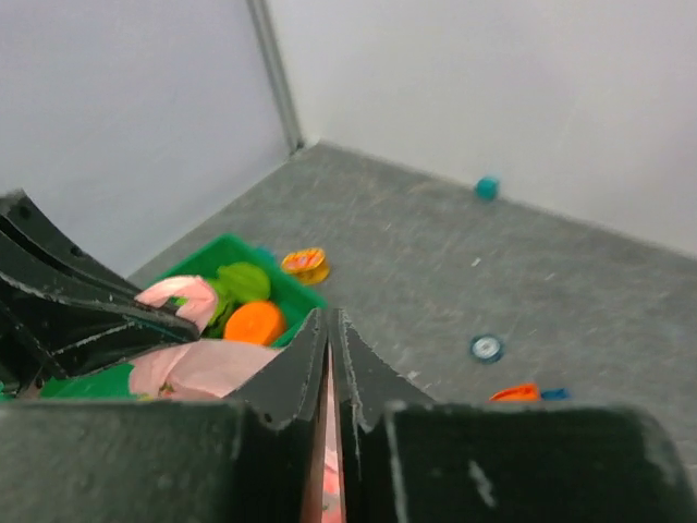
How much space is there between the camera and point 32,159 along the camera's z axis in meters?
0.683

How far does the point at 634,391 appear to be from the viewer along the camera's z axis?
499 millimetres

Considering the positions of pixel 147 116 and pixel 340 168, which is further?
pixel 340 168

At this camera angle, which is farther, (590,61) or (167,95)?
(167,95)

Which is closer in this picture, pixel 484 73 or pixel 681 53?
pixel 681 53

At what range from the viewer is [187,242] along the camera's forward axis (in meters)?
0.824

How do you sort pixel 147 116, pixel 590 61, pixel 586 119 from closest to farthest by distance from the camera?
pixel 590 61, pixel 586 119, pixel 147 116

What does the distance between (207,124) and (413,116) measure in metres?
0.385

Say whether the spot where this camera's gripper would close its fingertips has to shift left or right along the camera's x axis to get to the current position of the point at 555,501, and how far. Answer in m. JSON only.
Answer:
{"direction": "right", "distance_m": 0.019}

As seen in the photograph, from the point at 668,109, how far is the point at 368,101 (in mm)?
460

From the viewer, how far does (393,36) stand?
2.369 feet

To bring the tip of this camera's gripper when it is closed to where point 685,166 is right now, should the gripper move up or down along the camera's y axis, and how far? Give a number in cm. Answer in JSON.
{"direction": "up", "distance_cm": 13.0}

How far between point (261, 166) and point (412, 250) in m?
0.458

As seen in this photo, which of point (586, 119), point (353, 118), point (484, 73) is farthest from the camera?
point (353, 118)

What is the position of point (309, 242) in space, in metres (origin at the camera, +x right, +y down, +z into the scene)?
(-0.063, -0.031, 0.765)

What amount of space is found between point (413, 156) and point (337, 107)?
18.5 centimetres

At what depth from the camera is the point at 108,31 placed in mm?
696

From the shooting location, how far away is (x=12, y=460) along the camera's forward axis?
31mm

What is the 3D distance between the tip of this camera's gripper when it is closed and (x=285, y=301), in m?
0.515

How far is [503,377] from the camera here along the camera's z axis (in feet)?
1.759

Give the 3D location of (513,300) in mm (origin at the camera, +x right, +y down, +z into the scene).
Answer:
(212, 50, 611)

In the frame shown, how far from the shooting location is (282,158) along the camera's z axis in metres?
1.050

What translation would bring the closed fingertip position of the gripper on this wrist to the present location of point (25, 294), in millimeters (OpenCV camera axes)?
(-157, -1, 80)

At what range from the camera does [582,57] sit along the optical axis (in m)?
0.564

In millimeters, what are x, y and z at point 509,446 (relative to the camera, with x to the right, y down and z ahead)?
(11, 13, 32)

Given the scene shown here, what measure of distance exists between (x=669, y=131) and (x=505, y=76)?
20.7 centimetres

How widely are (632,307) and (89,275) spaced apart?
0.582 metres
